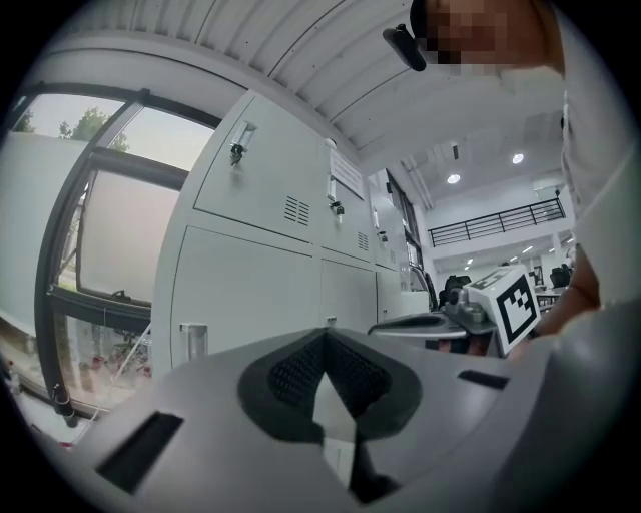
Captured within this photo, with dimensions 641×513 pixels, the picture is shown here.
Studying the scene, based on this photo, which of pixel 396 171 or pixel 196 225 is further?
pixel 396 171

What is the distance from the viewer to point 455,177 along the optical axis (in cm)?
414.0

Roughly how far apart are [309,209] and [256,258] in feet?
0.63

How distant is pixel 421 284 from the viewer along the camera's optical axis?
198.4cm

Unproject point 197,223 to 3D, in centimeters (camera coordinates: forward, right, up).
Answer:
(20.2, -20.0, 5.2)

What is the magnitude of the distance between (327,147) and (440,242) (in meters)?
6.94

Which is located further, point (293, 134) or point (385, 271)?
point (385, 271)

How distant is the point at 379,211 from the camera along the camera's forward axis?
0.71 metres

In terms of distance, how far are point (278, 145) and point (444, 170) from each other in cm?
630.0

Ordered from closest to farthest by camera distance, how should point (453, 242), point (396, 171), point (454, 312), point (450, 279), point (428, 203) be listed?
point (454, 312) → point (450, 279) → point (396, 171) → point (453, 242) → point (428, 203)

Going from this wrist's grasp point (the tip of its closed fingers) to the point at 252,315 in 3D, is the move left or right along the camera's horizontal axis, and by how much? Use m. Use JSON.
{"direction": "left", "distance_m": 0.128}

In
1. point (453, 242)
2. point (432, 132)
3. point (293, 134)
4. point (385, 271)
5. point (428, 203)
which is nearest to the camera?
point (293, 134)

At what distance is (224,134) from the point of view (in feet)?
0.80

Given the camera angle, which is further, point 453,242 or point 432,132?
point 453,242

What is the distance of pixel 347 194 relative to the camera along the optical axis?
0.53m

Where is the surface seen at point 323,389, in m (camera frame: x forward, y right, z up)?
(0.308, 0.003, -0.337)

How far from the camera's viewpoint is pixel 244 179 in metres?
0.27

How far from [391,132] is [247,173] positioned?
1.81 metres

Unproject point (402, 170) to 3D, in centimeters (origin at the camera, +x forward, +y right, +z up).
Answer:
(405.5, 251.1, 266.6)

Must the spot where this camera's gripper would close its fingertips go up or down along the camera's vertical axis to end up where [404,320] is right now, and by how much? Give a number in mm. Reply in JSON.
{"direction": "down", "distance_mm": 35}

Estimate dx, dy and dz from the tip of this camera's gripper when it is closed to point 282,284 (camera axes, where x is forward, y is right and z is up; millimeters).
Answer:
(184, -86, -3)

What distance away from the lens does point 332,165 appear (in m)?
0.50

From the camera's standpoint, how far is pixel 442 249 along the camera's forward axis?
17.303 feet

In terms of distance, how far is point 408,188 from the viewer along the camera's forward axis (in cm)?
476.9

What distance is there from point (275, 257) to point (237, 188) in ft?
0.51

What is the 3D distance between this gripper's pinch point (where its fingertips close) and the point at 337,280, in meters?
0.30

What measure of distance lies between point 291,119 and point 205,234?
467mm
